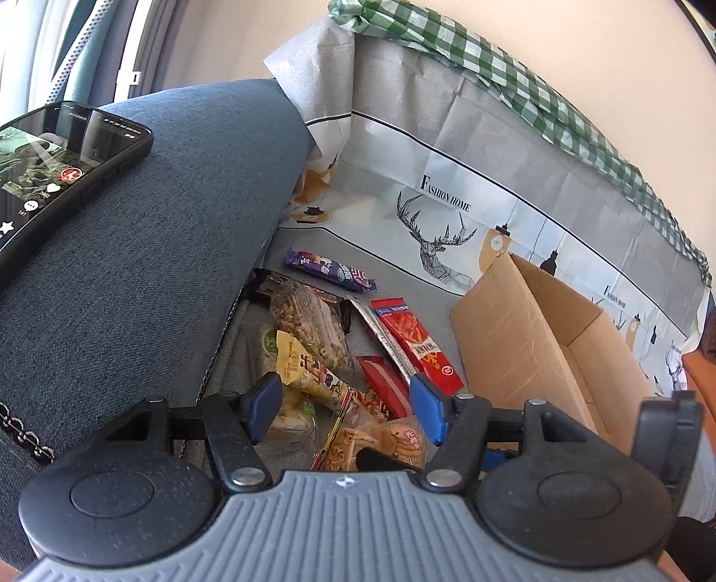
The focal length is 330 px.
The camera sees point x=235, y=238 at a depth of 7.7 inches.
Between point x=380, y=543 and point x=368, y=172, the lens is nearest to point x=380, y=543.
In the comparison between point x=586, y=207 and point x=303, y=88, the closer to the camera is point x=303, y=88.
